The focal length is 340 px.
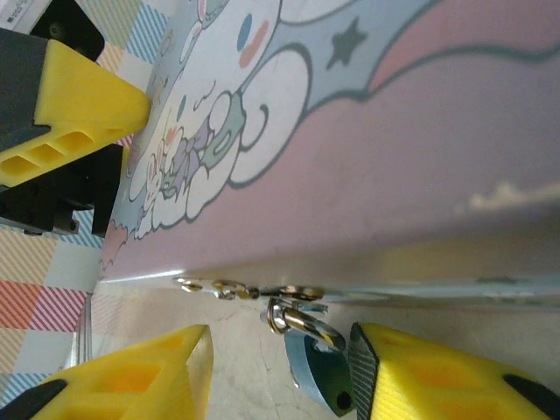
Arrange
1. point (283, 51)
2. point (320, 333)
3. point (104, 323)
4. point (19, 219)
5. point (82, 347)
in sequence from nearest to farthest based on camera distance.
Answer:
point (283, 51), point (320, 333), point (19, 219), point (104, 323), point (82, 347)

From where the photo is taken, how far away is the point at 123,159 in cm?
22.1

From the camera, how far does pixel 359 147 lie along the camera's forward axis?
3.2 centimetres

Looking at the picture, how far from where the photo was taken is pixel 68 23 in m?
0.192

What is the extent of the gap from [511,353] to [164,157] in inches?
3.89

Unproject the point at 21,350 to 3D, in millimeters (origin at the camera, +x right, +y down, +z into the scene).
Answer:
(-458, 251, 613)

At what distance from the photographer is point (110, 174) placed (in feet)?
0.723

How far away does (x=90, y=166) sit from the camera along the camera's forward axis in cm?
22.0

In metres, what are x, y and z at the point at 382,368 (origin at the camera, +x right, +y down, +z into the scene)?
(0.021, 0.031, 0.067)

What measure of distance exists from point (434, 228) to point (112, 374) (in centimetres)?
6.9

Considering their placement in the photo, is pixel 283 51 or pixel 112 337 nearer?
pixel 283 51

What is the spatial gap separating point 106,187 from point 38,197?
4.5cm

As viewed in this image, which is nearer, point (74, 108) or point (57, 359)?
point (74, 108)

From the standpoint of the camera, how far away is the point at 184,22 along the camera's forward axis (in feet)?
0.428

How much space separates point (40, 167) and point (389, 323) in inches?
5.53

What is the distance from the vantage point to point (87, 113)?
12.2 centimetres

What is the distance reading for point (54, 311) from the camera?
0.623m
